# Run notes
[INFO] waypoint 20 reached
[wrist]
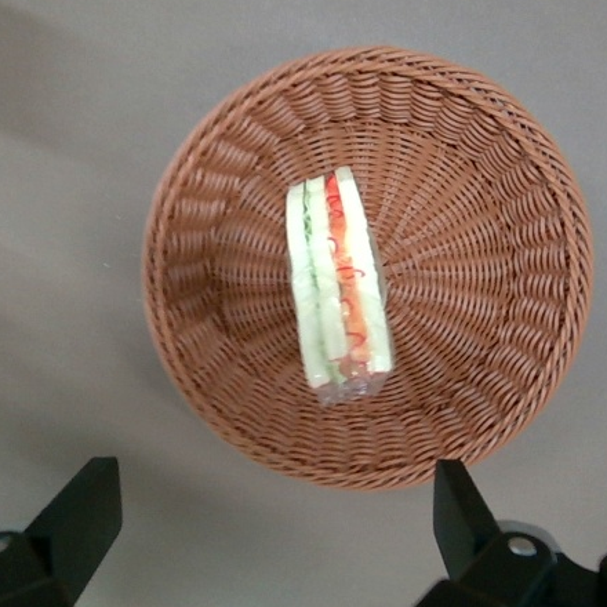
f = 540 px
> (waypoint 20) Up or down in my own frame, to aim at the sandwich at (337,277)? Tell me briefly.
Direction: up.
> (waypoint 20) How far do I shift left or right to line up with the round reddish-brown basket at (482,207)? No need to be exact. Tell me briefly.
About 5in right, I think.
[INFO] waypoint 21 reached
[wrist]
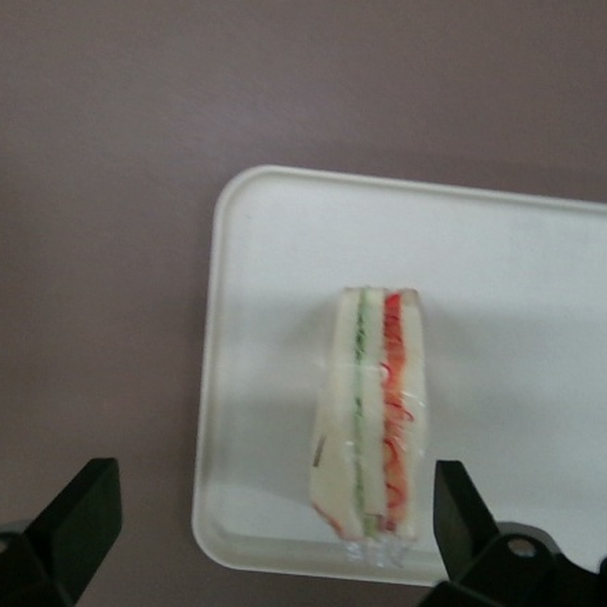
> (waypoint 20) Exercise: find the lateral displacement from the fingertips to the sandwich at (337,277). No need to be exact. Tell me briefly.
Should be 1in right.
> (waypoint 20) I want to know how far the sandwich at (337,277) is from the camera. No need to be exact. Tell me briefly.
Roughly 12in from the viewpoint.
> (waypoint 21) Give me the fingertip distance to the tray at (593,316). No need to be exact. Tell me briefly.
roughly 10in
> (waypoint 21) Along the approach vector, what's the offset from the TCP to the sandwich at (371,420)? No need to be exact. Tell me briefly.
4in ahead.
